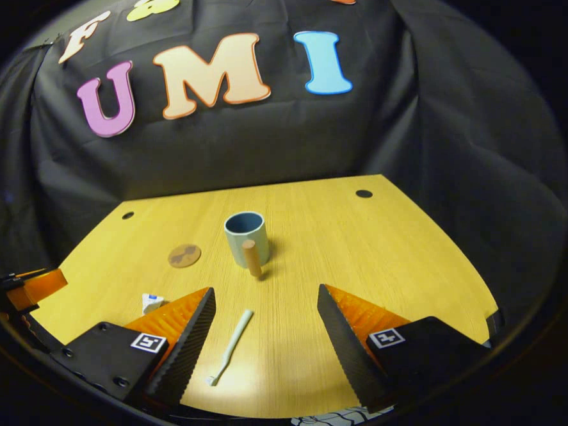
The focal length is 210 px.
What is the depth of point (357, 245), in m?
0.39
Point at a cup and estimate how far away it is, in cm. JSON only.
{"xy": [243, 225], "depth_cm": 41.3}
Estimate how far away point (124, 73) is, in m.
0.46
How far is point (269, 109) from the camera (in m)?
0.61
